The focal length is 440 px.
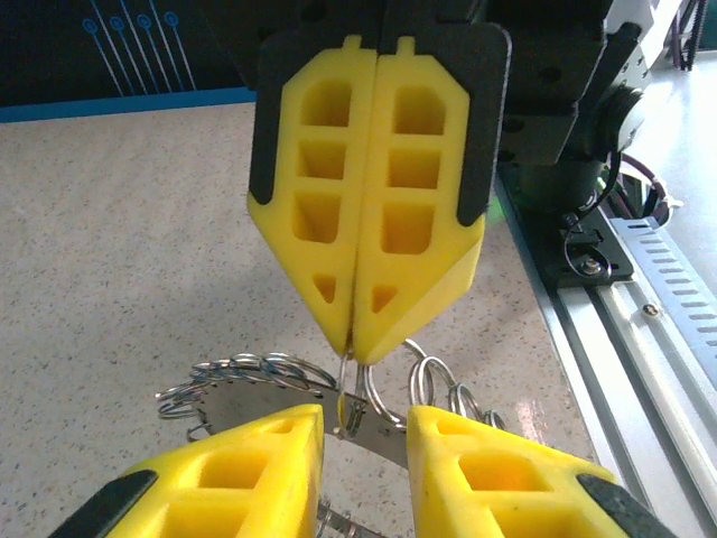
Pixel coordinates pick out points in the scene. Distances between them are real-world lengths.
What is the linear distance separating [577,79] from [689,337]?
272 mm

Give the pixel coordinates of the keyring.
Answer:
[241, 401]

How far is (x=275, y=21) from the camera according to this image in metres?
0.107

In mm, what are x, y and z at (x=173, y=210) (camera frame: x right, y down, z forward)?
(-187, -59, 439)

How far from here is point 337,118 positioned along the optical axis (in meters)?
0.096

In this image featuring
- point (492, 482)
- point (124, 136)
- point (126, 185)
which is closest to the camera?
point (492, 482)

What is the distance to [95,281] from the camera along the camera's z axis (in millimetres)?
379

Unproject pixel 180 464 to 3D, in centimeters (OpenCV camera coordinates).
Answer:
(-2.7, 3.0, 6.6)

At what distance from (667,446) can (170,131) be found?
22.88 inches

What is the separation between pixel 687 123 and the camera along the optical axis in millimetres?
480

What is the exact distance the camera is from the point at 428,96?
87 millimetres

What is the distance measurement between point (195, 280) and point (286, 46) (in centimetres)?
31.1

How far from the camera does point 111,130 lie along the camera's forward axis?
56.0cm

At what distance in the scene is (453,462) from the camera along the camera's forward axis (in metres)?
0.067

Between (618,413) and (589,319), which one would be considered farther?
(589,319)

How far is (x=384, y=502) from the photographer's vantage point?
0.806 ft

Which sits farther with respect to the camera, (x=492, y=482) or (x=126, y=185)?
(x=126, y=185)

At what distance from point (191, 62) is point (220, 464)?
0.663 m
